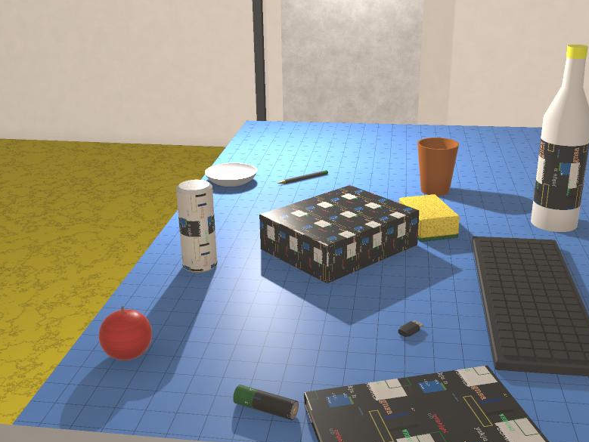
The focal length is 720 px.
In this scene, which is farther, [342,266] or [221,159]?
[221,159]

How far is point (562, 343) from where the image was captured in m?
0.871

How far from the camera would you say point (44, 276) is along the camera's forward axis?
105.77 inches

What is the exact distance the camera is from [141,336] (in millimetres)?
861

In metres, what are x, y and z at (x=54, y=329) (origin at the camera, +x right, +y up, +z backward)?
(-0.774, -0.352, -2.337)

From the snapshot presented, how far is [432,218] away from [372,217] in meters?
0.114

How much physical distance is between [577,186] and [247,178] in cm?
60.2

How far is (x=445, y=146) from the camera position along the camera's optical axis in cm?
139.1

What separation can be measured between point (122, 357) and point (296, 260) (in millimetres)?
332

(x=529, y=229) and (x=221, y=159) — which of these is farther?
(x=221, y=159)

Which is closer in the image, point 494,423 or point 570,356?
point 494,423

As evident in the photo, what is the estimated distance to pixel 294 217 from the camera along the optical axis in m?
1.129

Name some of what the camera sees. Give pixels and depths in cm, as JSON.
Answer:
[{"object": "battery", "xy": [265, 402], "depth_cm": 77.5}, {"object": "cup", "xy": [436, 164], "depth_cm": 134.1}, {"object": "pen", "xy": [304, 177], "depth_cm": 146.3}, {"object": "can", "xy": [196, 225], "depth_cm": 105.9}]

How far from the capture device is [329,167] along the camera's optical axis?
153.7 centimetres

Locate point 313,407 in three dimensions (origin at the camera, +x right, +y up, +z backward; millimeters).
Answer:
(20, -198, -766)

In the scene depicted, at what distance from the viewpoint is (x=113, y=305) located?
1.006 m

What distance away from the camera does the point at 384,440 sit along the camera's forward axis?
716mm

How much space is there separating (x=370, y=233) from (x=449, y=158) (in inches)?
13.21
